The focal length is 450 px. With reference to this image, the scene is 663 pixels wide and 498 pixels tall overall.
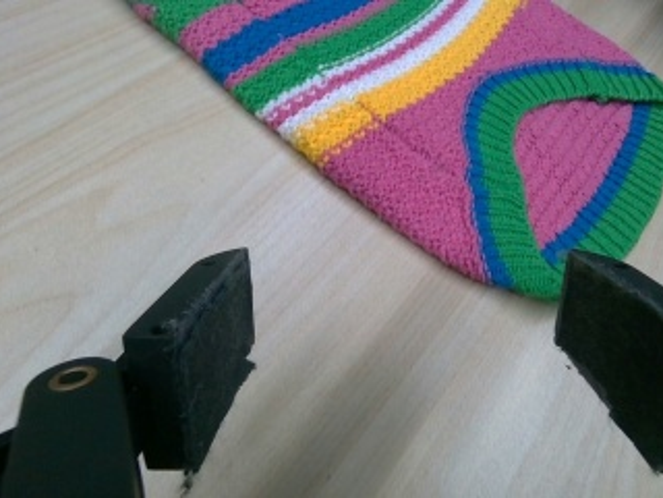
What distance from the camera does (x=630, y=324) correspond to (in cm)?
7.3

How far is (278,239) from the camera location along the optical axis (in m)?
0.151

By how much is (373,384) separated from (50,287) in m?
0.097

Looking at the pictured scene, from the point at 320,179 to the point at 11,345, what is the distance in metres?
0.103

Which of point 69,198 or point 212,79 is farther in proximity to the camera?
point 212,79

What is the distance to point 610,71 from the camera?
0.203 m

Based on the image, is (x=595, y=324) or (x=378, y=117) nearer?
(x=595, y=324)

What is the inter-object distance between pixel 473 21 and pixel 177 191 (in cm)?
15.8

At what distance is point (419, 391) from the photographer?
0.133 meters

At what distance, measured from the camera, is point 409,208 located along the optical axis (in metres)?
0.155

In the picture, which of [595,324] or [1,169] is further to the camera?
[1,169]

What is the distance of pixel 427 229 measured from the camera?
152 mm

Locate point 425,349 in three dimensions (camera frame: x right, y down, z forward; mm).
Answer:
(30, 31, 139)

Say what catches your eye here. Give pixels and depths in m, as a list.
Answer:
- green-banded hem [558, 198]: 0.170 m

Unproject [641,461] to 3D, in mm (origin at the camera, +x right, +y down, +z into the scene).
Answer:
(95, 66, 130)

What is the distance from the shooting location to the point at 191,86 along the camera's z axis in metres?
0.175

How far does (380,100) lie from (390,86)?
11mm

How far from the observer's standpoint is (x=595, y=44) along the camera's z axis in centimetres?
21.1
